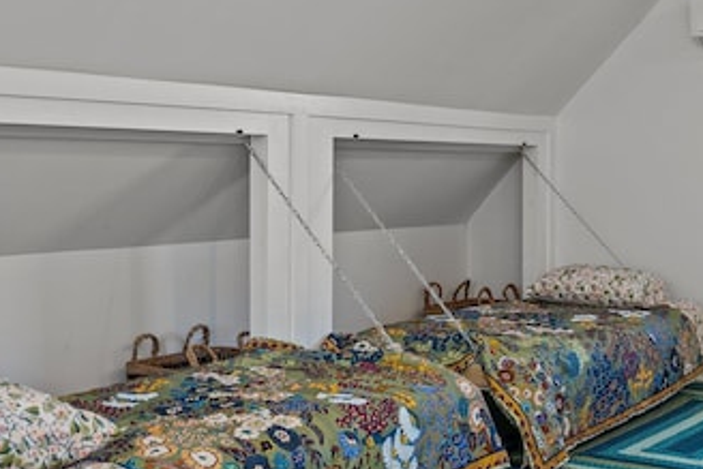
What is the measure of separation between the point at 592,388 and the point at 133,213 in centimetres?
173

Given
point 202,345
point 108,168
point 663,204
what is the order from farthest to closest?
point 663,204 → point 202,345 → point 108,168

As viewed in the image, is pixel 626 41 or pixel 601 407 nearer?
pixel 601 407

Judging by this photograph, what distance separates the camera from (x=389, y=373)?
10.7 ft

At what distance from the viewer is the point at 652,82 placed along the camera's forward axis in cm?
505

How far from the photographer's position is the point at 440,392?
10.3 ft

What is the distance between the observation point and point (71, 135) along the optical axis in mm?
3228

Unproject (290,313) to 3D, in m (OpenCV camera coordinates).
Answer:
(-0.22, 0.28, 3.86)

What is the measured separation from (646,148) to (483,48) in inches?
48.7

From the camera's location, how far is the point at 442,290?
5.56 meters

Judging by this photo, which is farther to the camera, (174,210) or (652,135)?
(652,135)

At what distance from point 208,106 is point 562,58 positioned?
2062 mm

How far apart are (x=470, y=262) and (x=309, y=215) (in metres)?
2.05

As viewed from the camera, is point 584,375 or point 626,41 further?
point 626,41

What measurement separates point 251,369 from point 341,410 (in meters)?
0.59

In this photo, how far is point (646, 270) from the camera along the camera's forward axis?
16.8 ft

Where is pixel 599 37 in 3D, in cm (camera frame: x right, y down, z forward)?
(117, -93, 495)

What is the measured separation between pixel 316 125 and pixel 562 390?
4.24ft

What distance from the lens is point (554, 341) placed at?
379 centimetres

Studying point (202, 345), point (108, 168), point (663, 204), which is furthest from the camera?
point (663, 204)

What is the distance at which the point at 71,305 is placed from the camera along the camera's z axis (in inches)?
148

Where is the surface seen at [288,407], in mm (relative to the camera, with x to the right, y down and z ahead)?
(-160, 443, 2772)

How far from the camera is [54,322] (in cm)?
370
